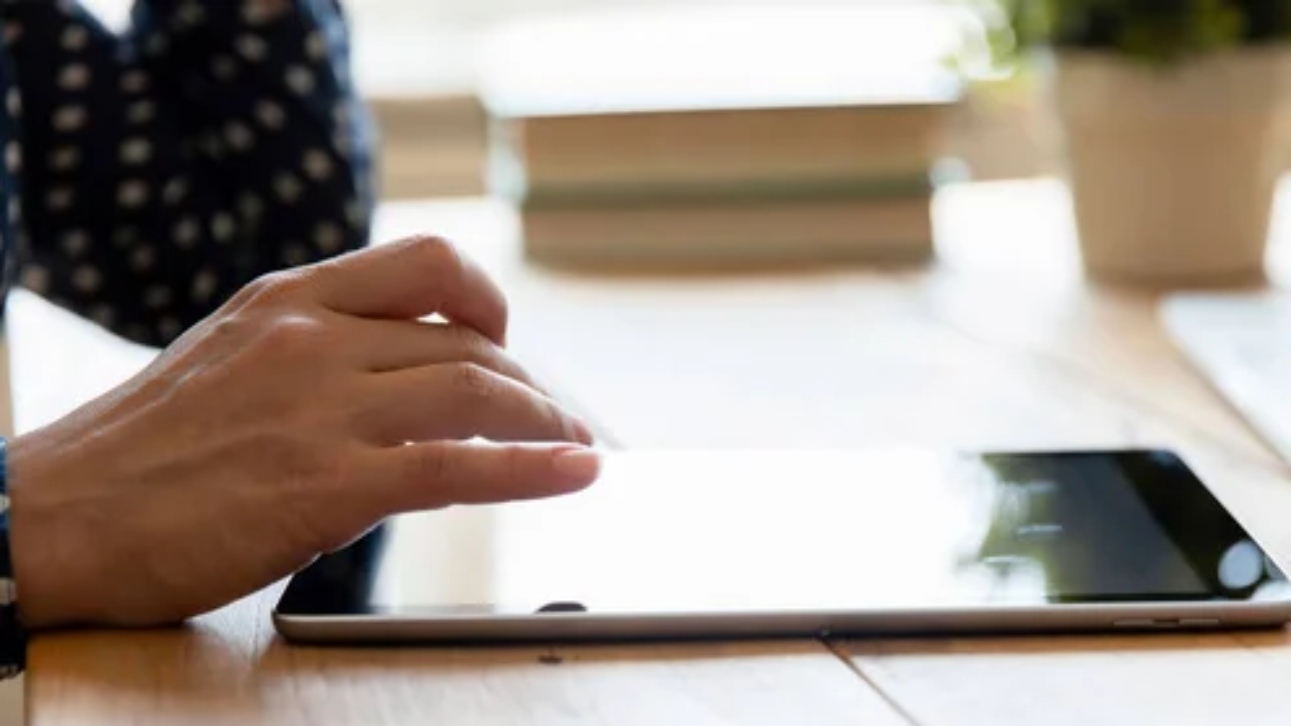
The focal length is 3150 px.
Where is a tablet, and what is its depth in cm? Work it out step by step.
Position in the image: (808, 552)
Edges: (292, 584), (1245, 537)
Apparent size = sqrt((1245 - 292)**2 + (584 - 537)**2) = 954 px
Actual size ~ 23.4 cm
Depth = focal length * actual size / apparent size = 3150 * 23.4 / 954 = 77.3 cm
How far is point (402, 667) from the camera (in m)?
0.719
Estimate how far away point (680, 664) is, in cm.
71.9
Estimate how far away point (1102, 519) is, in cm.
79.6
